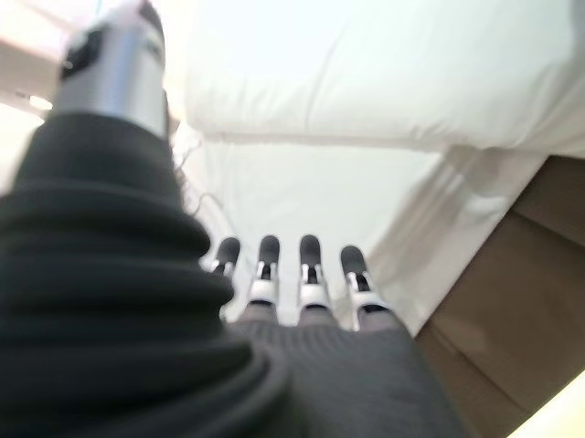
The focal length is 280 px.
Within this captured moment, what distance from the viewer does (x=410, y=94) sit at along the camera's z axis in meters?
0.340

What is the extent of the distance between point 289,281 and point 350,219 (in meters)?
0.154

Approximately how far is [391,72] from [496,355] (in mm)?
397

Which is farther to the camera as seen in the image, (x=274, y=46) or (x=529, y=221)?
(x=274, y=46)

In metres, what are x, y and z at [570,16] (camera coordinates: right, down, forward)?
(0.260, -0.161, 0.254)

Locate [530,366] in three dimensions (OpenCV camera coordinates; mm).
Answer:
(321, 207, 365)

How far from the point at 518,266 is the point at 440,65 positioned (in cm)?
29.2

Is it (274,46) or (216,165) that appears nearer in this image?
(274,46)

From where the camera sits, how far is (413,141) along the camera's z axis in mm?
361

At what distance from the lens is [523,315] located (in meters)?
0.382

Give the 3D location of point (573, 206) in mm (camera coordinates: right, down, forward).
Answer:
(378, 7, 369)

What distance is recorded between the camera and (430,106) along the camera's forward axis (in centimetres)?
32.4

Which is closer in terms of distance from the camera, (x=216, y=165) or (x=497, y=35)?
(x=497, y=35)

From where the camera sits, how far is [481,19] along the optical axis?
0.982 ft

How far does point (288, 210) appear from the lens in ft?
1.816

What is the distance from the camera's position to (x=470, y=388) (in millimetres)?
401

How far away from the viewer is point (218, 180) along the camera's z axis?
883mm

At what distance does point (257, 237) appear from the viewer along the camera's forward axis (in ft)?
2.007

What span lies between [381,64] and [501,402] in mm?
461

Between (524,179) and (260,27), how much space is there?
0.555 metres

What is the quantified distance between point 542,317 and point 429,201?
0.193 metres

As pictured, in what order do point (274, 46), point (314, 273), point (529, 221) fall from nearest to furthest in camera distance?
1. point (314, 273)
2. point (529, 221)
3. point (274, 46)

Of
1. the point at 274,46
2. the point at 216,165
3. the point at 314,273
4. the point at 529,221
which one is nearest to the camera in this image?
the point at 314,273
